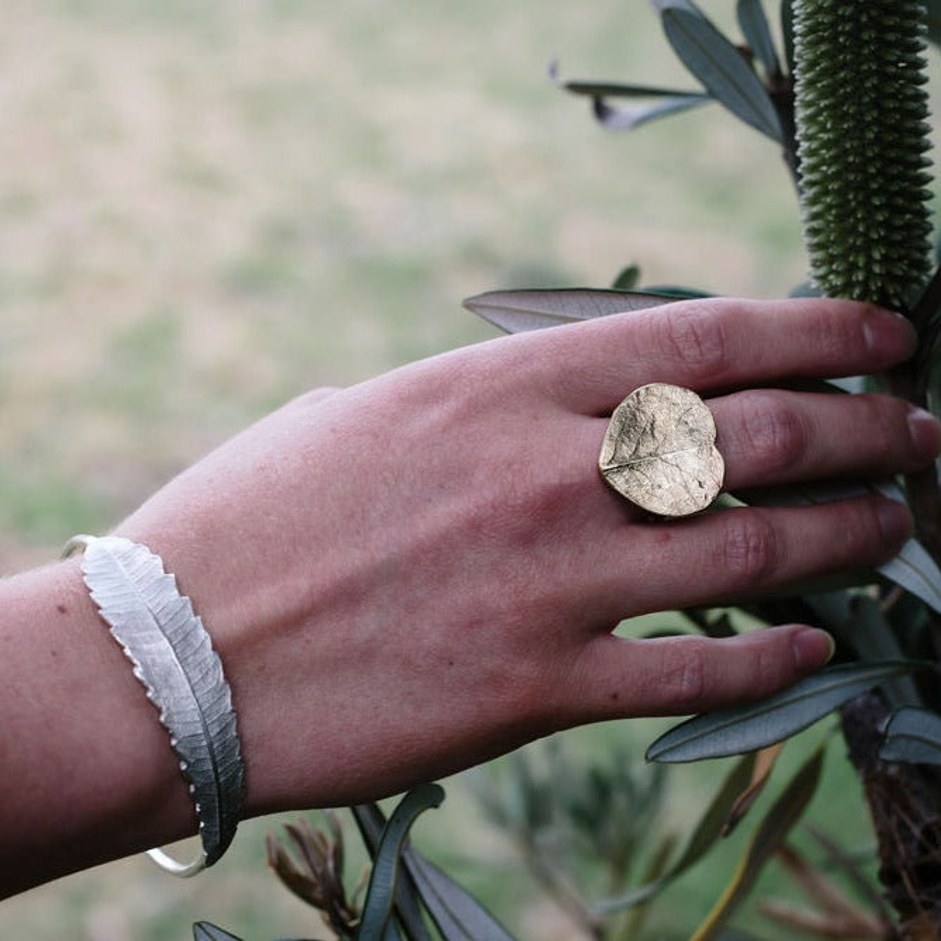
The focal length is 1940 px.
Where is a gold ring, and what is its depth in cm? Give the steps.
Pixel: (663, 450)
Endpoints: (637, 388), (688, 515)
Apparent size = √((688 - 637)² + (515 - 388)²) = 137 px
True size ≈ 2.4 cm
Depth = focal length × true size / apparent size = 1940 × 2.4 / 137 = 34.0 cm
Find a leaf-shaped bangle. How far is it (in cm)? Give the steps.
Pixel: (173, 682)
Endpoints: (114, 536), (229, 840)
Apparent size = √((229 - 114)² + (840 - 536)²) = 325 px
True size ≈ 5.7 cm
Depth = focal length × true size / apparent size = 1940 × 5.7 / 325 = 34.0 cm
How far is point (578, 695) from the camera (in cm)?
35.1
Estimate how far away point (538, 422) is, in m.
0.358
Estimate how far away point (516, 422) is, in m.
0.358
